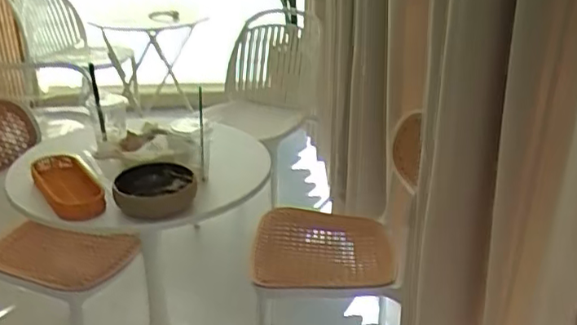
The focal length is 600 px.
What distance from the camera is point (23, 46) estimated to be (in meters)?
2.335

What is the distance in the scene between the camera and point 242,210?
5.364 ft

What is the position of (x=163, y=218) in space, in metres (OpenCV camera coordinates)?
(-0.219, 0.098, 1.052)

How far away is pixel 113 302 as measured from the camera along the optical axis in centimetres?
184.3

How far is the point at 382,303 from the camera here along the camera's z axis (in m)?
1.695

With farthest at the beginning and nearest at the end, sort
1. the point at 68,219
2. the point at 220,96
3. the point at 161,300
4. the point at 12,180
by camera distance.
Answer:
1. the point at 220,96
2. the point at 161,300
3. the point at 12,180
4. the point at 68,219

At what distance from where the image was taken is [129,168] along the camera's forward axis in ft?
3.768

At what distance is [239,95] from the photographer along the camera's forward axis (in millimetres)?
1969

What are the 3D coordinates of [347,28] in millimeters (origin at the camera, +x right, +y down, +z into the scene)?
(143, -325, 1459)

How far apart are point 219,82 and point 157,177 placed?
3.917 ft

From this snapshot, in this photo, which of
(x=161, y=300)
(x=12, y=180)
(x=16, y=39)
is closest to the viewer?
(x=12, y=180)

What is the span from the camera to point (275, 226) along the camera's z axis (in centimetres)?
157.8

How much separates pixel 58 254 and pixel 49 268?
0.046 meters

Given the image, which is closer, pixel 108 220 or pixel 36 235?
pixel 108 220

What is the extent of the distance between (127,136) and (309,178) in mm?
1160

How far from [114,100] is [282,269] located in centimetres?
66.0

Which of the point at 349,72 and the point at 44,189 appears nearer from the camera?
the point at 44,189

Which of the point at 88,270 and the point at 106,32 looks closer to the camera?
the point at 88,270

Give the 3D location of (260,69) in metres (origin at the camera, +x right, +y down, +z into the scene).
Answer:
(-0.107, -0.352, 2.288)

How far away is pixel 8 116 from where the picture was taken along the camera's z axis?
140.3 centimetres

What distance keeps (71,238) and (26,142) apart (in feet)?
0.892

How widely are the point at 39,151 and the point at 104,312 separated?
0.790 metres

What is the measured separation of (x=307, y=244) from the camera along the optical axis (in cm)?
157.5
